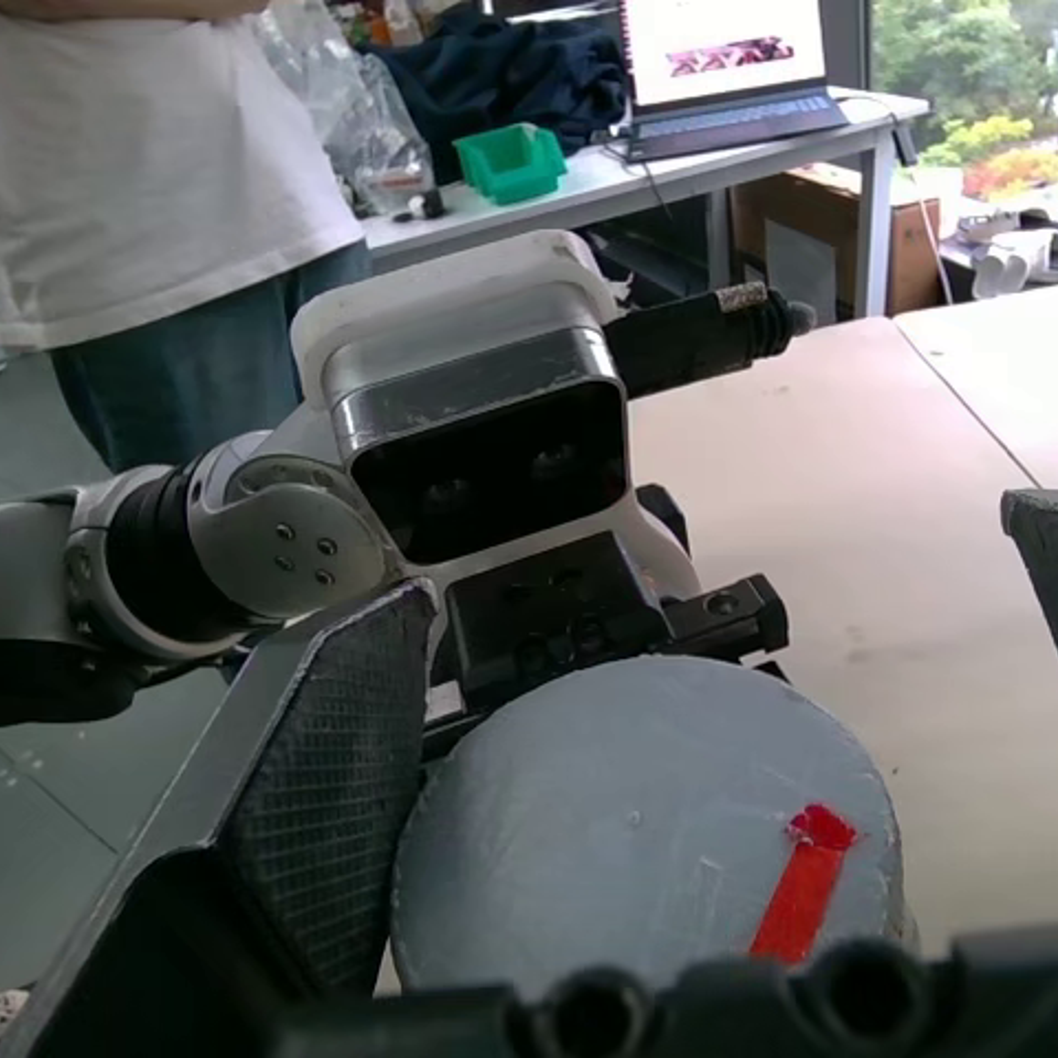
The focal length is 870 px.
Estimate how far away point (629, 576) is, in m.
0.149
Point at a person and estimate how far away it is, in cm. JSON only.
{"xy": [150, 155], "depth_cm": 83.9}
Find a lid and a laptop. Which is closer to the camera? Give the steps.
Lid: at (644, 847), depth ≈ 8.1 cm
Laptop: at (721, 54), depth ≈ 141.0 cm
Compare the depths: 8.1 < 141.0
Answer: lid
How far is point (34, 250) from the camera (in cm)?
82.5
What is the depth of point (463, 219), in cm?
126.4
